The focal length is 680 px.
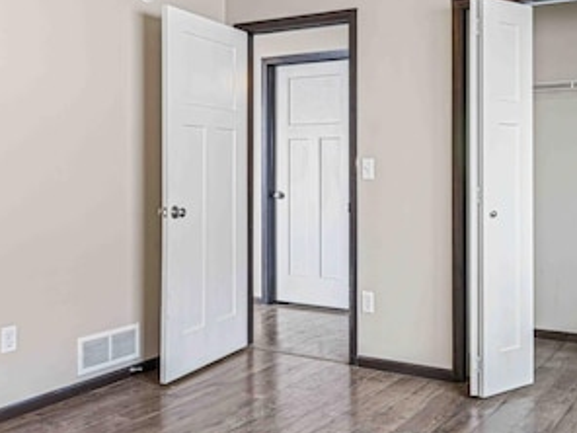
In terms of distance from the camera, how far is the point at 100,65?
375 centimetres

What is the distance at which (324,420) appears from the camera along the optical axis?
321cm

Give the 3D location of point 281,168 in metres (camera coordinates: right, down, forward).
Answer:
(-0.04, -0.42, 5.88)

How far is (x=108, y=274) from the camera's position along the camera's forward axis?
12.7ft

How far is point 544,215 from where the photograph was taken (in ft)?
14.6

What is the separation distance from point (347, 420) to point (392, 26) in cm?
216

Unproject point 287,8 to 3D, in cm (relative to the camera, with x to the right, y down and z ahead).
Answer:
(0, -130, 423)

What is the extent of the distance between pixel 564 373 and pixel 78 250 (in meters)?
2.72

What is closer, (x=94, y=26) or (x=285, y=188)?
(x=94, y=26)

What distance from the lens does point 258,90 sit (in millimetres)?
5826

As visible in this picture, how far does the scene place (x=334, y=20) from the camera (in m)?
4.05

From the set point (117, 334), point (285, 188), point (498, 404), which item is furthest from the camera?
point (285, 188)

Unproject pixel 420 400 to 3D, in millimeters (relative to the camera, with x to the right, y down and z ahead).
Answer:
(671, 926, 3423)

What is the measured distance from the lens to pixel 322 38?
5391mm

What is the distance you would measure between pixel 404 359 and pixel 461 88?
1.57 meters

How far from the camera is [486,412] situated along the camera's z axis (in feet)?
10.5

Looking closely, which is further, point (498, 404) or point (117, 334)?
point (117, 334)

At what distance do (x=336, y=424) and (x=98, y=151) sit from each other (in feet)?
6.18

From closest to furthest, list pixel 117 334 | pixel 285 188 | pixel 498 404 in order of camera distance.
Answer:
pixel 498 404 < pixel 117 334 < pixel 285 188

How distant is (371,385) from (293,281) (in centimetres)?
222

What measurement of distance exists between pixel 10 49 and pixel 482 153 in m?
2.32

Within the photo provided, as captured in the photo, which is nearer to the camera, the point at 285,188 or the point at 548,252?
the point at 548,252

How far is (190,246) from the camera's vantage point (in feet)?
12.9
